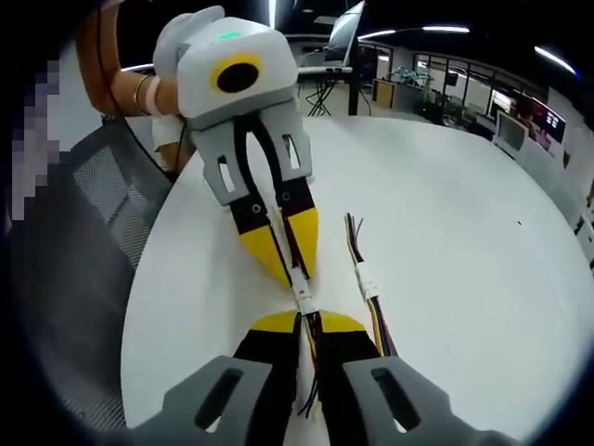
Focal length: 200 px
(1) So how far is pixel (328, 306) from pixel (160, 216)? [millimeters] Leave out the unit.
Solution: 252
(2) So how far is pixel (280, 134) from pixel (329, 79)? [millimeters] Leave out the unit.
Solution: 488
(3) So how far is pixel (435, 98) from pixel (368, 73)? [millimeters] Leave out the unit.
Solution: 1856
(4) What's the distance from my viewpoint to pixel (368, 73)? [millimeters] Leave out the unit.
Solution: 3779
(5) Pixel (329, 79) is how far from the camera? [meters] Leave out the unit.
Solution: 0.447
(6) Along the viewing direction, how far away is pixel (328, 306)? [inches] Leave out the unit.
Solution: 5.6
